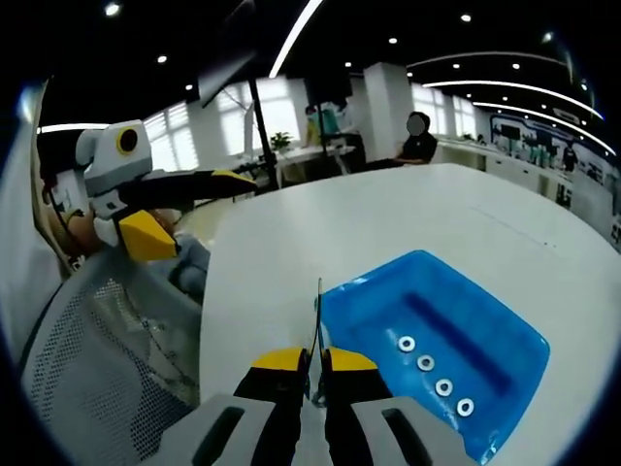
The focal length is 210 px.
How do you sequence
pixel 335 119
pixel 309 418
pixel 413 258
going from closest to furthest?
pixel 309 418
pixel 413 258
pixel 335 119

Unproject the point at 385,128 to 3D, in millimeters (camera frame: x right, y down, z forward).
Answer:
(1282, -2133, 3030)

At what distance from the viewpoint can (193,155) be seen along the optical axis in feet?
10.253

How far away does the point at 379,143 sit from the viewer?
10.975 ft

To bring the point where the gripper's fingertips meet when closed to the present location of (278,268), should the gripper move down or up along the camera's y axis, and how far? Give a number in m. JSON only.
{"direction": "up", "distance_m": 0.034}

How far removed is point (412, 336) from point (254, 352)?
14.9 centimetres

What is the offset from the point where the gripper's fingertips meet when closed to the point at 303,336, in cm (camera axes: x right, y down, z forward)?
(-1.4, 2.3, 6.0)

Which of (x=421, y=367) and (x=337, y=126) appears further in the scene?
(x=337, y=126)

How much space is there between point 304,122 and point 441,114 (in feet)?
11.238

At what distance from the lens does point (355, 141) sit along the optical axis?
206.1 centimetres

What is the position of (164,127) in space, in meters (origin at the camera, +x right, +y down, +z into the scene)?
(-2.872, -2.337, 2.648)

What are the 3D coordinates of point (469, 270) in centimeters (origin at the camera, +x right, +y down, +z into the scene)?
(20.8, 2.9, 21.6)

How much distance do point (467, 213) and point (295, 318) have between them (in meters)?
0.417

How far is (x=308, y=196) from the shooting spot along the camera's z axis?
1.872 ft

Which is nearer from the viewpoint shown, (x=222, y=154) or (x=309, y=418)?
(x=309, y=418)

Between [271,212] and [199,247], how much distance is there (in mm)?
453

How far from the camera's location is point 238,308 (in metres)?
0.230

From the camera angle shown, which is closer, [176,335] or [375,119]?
[176,335]

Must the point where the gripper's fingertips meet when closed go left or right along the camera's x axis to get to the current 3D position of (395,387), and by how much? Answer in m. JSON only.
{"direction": "right", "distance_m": 0.059}

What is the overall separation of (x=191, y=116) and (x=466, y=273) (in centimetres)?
438.2

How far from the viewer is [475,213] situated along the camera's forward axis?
0.348 meters

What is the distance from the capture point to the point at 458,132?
3.796 metres

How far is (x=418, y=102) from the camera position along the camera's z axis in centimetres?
330.6

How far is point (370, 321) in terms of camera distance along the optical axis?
0.183 meters

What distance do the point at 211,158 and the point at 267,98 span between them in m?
1.573

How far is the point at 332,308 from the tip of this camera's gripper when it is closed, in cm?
3.5

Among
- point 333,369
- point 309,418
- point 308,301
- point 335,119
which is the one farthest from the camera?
point 335,119
